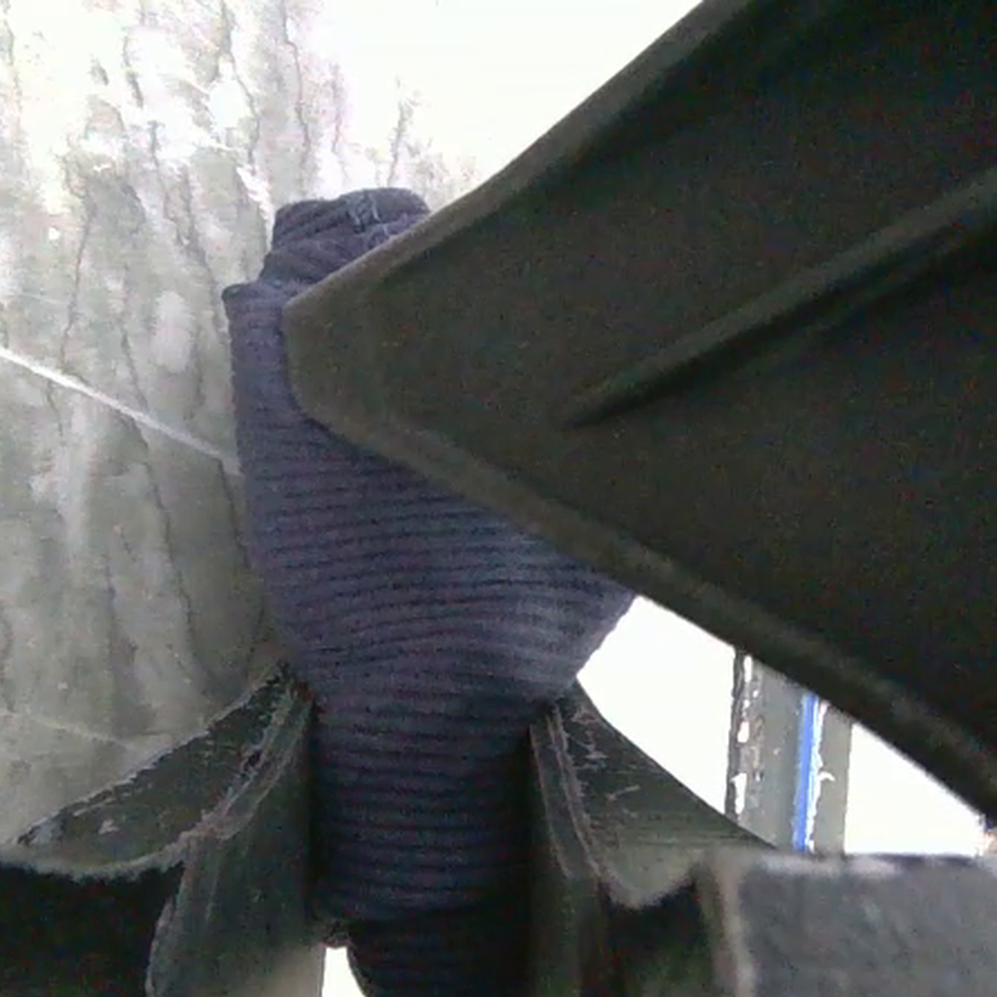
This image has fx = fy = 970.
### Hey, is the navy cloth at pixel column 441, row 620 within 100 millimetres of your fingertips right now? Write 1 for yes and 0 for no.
1

